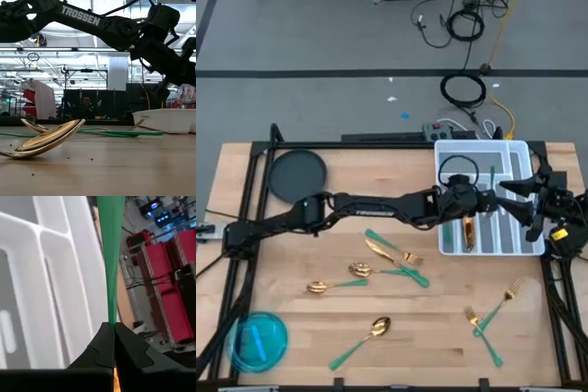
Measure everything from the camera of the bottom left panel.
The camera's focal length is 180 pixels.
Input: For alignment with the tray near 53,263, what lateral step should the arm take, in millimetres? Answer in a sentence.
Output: I need to move sideways to line up with the tray near 53,263, and the move is 65 mm left.
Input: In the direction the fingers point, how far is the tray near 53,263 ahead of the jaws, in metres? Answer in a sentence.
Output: Along the gripper's pointing direction, the tray near 53,263 lies ahead of the fingertips by 0.148 m.
